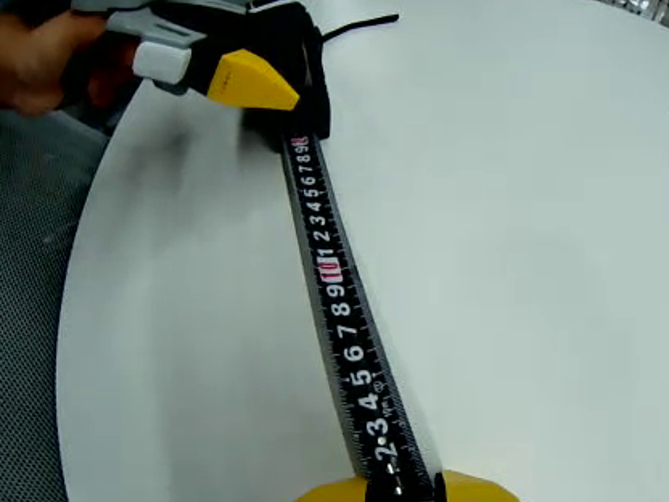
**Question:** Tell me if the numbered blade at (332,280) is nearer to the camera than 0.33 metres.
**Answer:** yes

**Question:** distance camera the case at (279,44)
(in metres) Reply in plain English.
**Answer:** Maybe 0.159 metres.

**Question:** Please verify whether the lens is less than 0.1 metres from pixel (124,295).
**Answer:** no

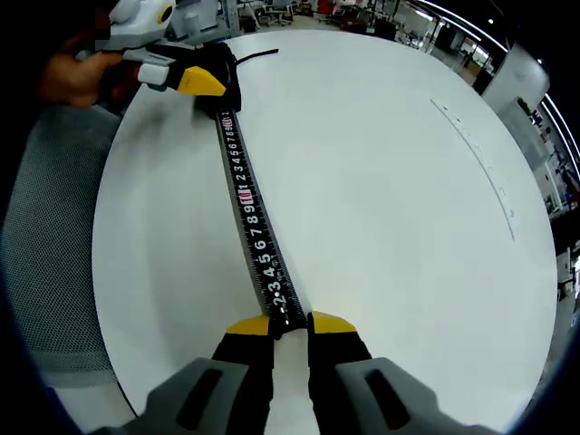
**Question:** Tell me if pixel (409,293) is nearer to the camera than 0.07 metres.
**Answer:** no

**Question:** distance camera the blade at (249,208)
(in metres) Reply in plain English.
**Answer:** Maybe 0.135 metres.

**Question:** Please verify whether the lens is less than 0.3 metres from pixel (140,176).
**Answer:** yes

